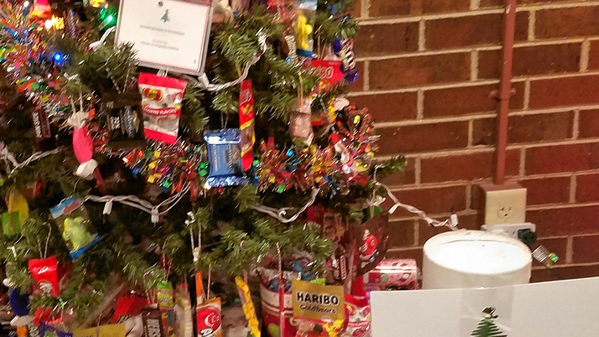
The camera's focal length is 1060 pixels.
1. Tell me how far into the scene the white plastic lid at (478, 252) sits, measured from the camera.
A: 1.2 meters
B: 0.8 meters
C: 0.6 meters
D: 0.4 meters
A
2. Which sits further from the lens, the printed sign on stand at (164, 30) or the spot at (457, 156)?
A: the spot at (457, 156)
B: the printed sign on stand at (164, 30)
A
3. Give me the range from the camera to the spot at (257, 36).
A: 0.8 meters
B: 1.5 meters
B
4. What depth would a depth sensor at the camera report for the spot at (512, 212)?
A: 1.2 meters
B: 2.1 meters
B
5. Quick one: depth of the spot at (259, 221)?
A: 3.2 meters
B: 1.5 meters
B
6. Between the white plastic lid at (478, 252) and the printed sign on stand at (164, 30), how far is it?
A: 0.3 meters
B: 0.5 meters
B
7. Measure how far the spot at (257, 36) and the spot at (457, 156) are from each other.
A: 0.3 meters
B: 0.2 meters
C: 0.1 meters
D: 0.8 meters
D
